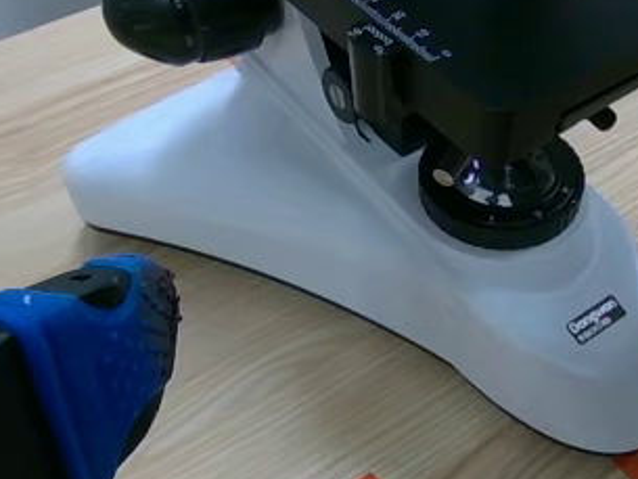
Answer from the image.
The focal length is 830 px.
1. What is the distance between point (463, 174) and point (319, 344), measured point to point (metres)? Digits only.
0.113
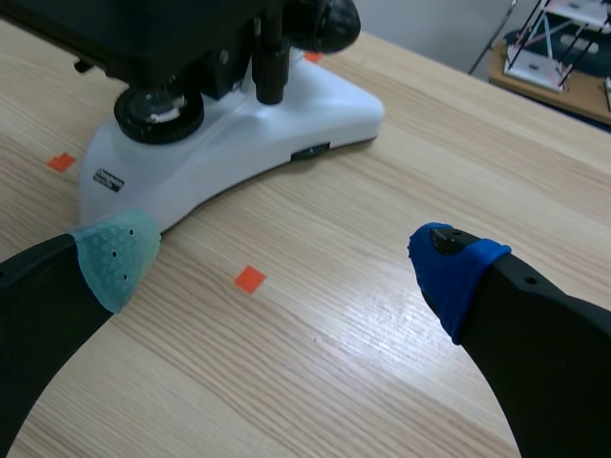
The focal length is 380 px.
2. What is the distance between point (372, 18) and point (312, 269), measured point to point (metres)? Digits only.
1.318
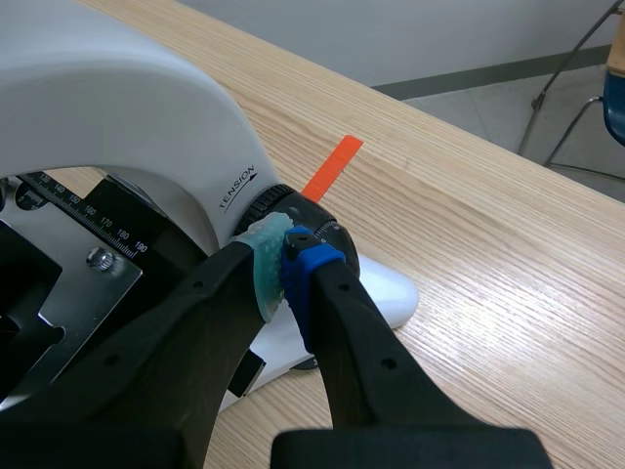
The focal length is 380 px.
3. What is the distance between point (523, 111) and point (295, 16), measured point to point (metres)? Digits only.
1.024
